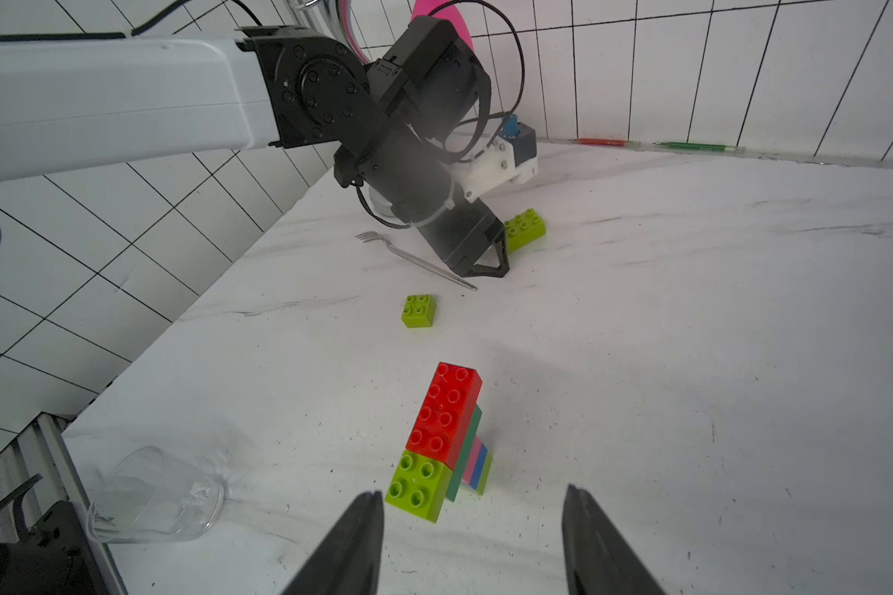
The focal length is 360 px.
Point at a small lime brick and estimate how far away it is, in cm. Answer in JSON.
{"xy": [526, 226], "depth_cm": 44.3}
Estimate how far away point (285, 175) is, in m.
0.728
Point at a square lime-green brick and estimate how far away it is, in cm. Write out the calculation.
Position in the image: (422, 477)
Opposite edges: (394, 475), (445, 495)
Size in pixels = √((445 − 394)² + (495 − 475)²) = 55 px
Actual size ≈ 3.5 cm
Distance from the camera = focal length × actual size ÷ size in pixels = 360 × 3.5 ÷ 55 = 22.9 cm
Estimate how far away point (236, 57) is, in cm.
21.5
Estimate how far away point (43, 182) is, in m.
0.474
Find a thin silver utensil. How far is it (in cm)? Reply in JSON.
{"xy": [368, 235], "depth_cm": 55.6}
